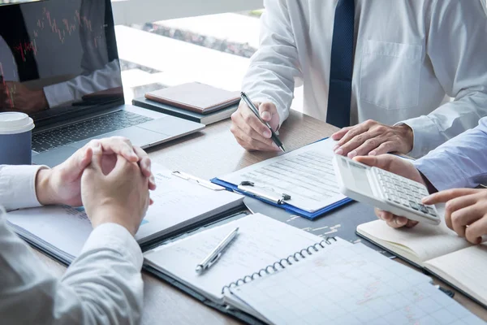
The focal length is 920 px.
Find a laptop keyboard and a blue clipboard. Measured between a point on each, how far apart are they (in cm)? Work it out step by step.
Laptop keyboard: pixel (86, 130), depth ≈ 148.9 cm
Blue clipboard: pixel (284, 205), depth ≈ 119.2 cm
Offset across the image ≈ 32.7 cm
Depth offset = 148.9 − 119.2 = 29.7 cm
Straight-line distance = √(offset across the image² + depth offset²) = √(32.7² + 29.7²) = 44.2 cm
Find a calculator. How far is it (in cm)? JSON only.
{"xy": [384, 190], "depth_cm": 111.1}
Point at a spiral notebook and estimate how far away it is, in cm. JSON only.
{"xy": [298, 277], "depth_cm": 101.0}
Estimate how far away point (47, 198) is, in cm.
117.3
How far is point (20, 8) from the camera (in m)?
1.423
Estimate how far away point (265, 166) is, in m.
1.329
